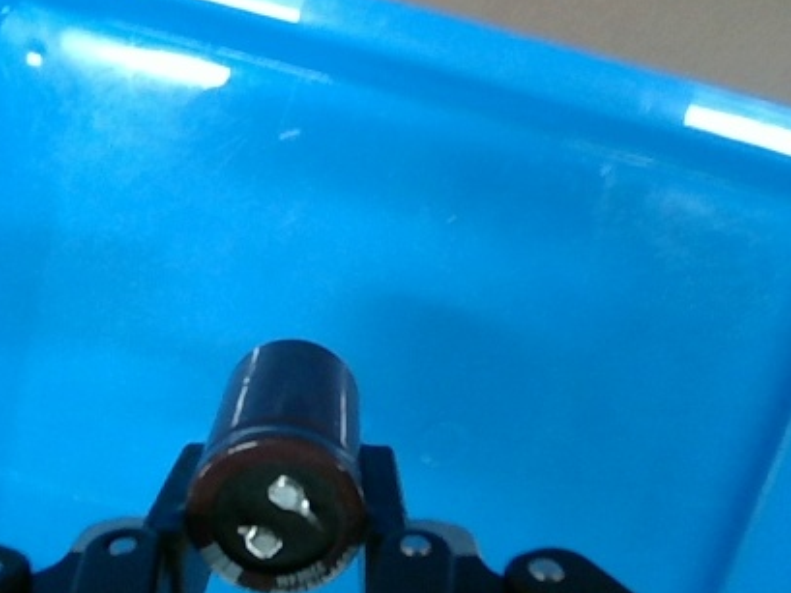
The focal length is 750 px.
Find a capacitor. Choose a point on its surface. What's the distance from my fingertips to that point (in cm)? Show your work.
Where the fingertips would meet: pixel (286, 515), depth ≈ 16.4 cm
Capacitor: pixel (273, 505), depth ≈ 12.2 cm
Ahead = object depth - fingertip depth = 12.2 - 16.4 = -4.2 cm
Right of the fingertips ≈ 0.1 cm
Down from the fingertips ≈ -1.8 cm
Total distance = √(ahead² + right² + down²) = √((-4.2)² + 0.1² + (-1.8)²) = 4.6 cm
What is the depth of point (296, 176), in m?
0.239
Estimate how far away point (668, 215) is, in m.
0.241
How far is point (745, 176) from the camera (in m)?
0.231
